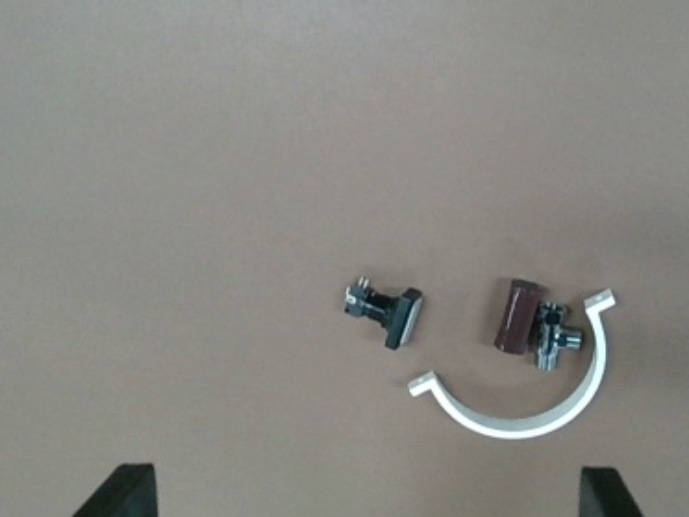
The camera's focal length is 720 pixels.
Which has the larger depth value, the spot at <54, 397> or the spot at <556, 284>? The spot at <54, 397>
What's the depth of the spot at <491, 6> in this frame? 579 mm
How far away does the spot at <562, 249> sit from the point where this was shot? 615 mm
